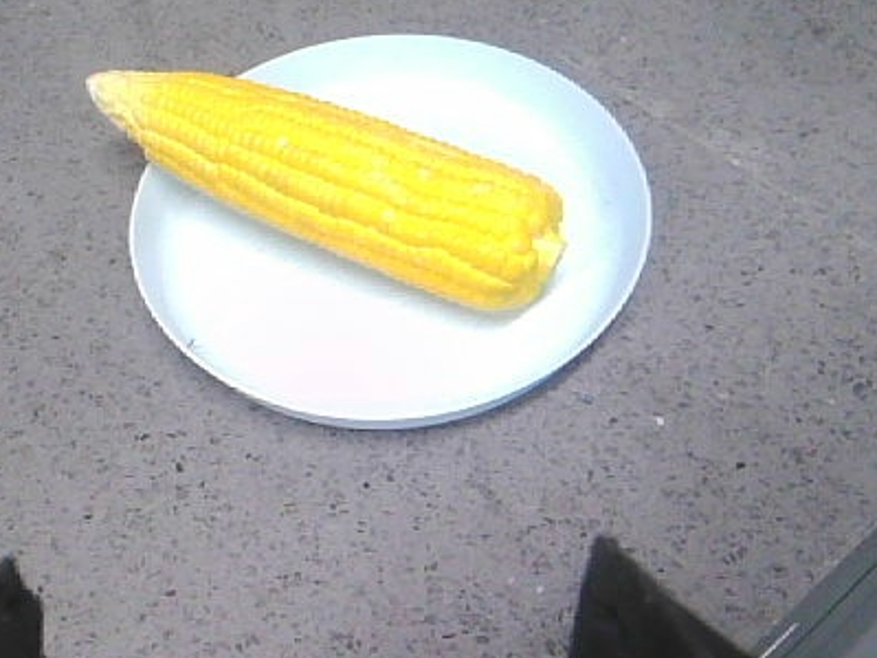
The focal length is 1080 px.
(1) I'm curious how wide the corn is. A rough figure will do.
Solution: Roughly 4 cm.
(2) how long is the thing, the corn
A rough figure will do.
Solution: It's about 18 cm long.
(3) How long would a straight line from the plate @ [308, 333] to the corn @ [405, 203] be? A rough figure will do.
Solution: About 6 cm.
